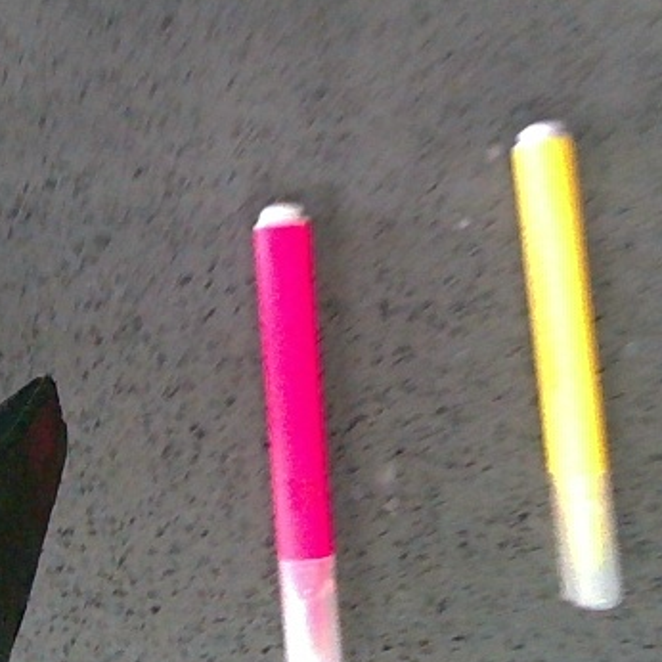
Robot self-check: advance 6 centimetres in gripper direction; still short of the pink pen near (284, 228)? True or false?
Answer:
true
How far do I need to slide sideways to line up with the pink pen?
Answer:
left 1.2 centimetres
